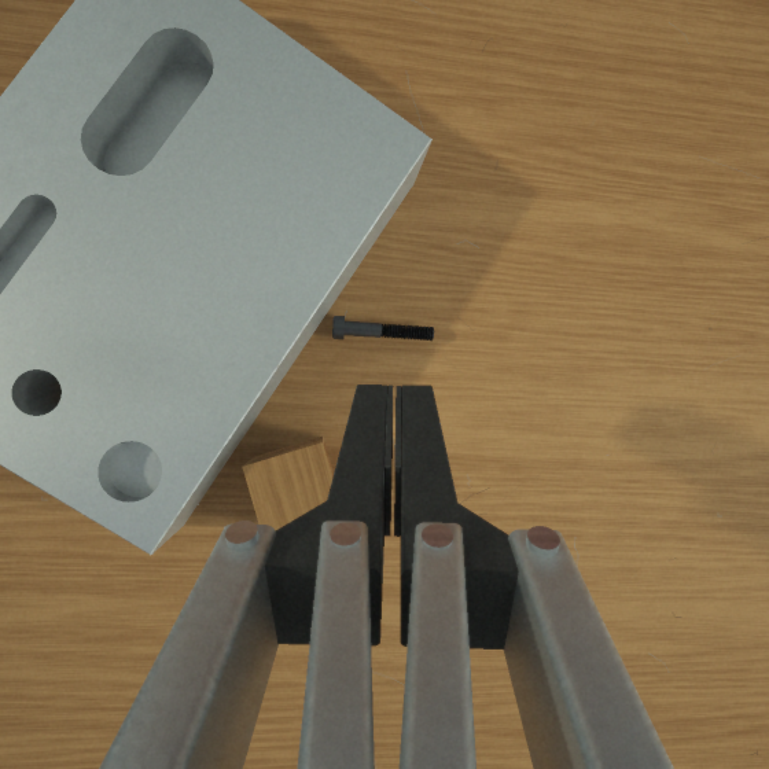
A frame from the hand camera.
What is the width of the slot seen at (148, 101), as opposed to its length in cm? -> 2.3
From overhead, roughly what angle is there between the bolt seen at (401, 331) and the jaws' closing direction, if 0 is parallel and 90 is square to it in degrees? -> 2
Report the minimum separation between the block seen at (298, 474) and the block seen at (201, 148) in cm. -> 0.8
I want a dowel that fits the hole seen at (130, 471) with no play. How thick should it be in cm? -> 1.9
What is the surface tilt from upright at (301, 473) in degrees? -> 90
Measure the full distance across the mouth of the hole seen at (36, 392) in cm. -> 1.4
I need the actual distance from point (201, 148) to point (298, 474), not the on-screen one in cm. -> 11.1
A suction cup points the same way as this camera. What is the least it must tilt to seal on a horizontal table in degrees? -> 7
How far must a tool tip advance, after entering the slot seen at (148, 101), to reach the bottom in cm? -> 1.6
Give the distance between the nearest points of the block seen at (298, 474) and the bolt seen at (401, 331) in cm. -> 3.8
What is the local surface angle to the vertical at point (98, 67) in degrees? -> 90
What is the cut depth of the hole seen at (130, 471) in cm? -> 0.8
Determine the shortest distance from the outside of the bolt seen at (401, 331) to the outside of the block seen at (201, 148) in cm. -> 0.3
